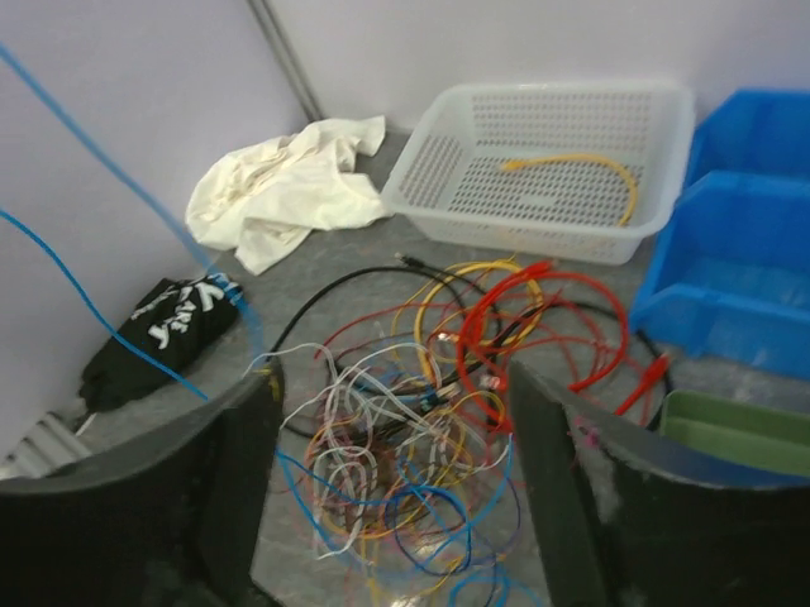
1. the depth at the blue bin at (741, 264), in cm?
Approx. 55.9 centimetres
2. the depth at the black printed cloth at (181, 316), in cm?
Approx. 70.4 centimetres
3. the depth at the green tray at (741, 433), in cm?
Approx. 46.3 centimetres
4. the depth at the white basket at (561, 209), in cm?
Approx. 68.1 centimetres
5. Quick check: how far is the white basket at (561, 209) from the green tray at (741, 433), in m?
Approx. 0.349 metres
